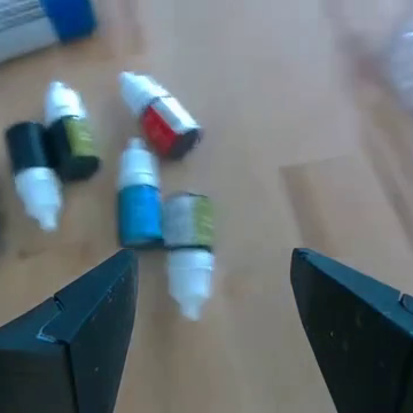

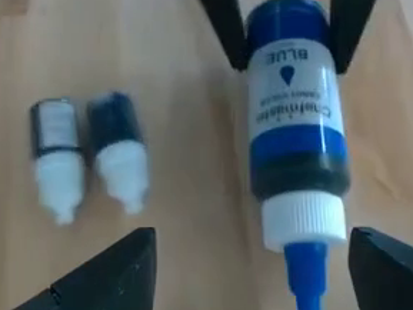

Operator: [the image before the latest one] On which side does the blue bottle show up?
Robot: left
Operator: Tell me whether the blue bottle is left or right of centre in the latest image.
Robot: right
